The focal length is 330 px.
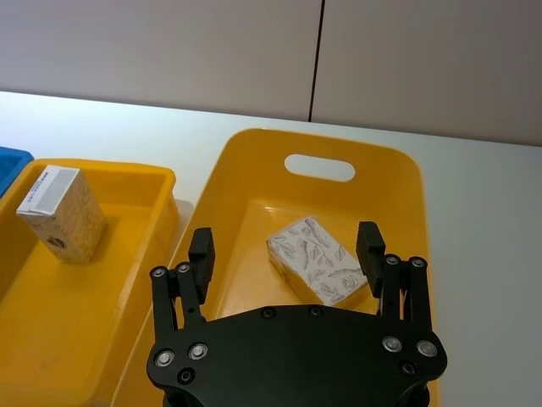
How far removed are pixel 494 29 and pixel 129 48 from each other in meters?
0.49

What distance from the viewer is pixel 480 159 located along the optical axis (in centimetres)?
49.2

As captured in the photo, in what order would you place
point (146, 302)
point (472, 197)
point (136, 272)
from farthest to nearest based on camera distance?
1. point (472, 197)
2. point (146, 302)
3. point (136, 272)

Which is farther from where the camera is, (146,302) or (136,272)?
(146,302)

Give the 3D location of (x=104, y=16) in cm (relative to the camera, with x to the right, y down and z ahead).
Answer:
(-24.1, -26.7, 47.2)

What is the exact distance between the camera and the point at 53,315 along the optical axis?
34.4 cm

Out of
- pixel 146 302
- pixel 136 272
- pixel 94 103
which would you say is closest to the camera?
pixel 136 272

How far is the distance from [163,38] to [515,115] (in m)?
0.51

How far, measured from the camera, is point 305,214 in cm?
43.5

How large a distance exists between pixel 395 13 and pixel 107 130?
452 millimetres

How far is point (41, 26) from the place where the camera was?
0.50 m

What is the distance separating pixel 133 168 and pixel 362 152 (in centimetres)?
26.2

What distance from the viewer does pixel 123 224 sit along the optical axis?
0.42m

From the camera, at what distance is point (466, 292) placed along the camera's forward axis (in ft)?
1.23

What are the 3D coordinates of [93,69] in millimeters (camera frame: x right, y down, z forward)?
(-296, -220, 546)

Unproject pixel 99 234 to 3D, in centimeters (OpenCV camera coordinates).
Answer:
(-20.8, 3.8, 39.8)

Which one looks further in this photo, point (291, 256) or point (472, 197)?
point (472, 197)

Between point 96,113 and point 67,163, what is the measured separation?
21.0 centimetres

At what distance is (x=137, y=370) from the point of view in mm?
215

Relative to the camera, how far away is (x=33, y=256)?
0.39 meters

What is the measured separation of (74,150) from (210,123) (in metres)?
0.21

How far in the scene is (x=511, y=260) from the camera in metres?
0.40

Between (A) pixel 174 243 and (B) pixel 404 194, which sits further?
(A) pixel 174 243
